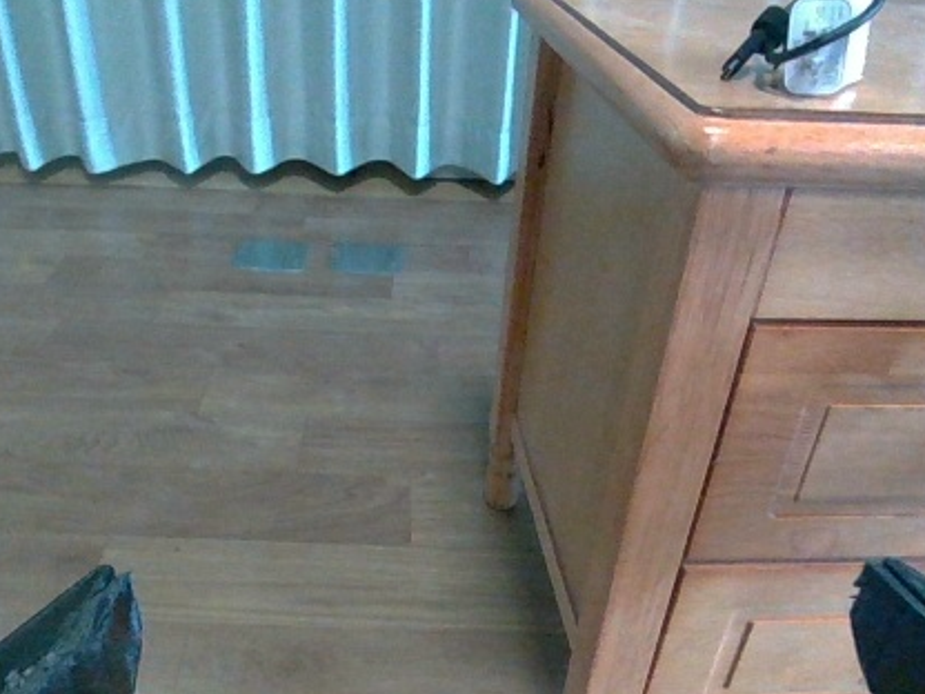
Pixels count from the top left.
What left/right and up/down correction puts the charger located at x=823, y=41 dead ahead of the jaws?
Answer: Right 15.8 centimeters, then up 2.4 centimeters.
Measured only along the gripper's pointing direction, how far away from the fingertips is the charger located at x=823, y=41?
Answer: 29.9 centimeters.
